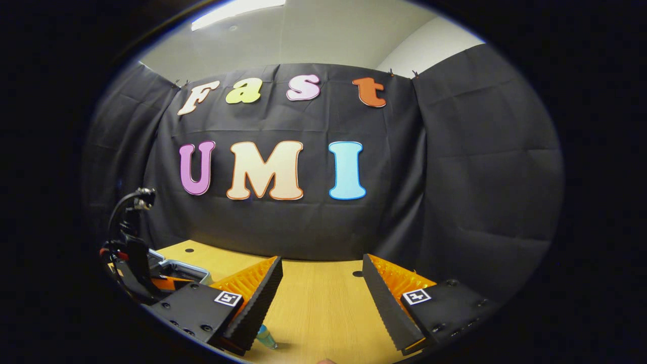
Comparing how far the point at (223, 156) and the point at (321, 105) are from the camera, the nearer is the point at (223, 156).
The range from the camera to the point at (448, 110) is 64 cm.
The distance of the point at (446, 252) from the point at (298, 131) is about 106 cm.
